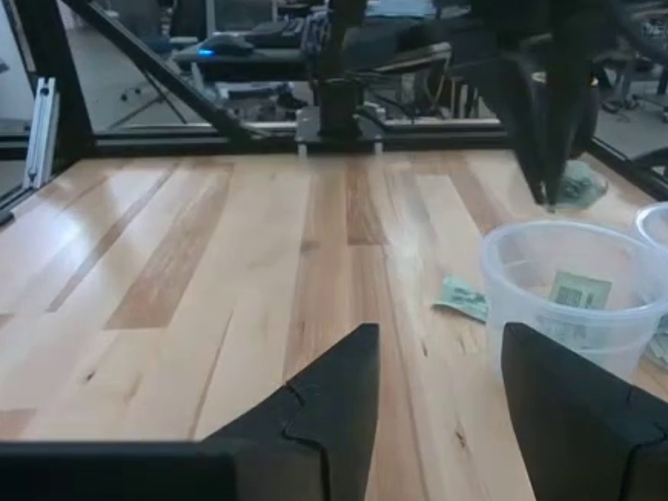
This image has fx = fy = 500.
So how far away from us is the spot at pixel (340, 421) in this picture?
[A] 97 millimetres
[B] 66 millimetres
[B]

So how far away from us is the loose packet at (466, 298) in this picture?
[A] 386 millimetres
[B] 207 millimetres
[A]

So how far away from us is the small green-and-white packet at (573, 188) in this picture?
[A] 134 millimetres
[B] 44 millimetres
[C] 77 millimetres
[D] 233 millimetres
[D]

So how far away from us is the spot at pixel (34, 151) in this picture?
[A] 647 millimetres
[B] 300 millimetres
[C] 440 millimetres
[A]

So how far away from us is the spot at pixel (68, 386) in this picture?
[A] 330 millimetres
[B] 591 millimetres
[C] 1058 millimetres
[A]

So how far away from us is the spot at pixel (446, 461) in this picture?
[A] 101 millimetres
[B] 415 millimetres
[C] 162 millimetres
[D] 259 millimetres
[D]

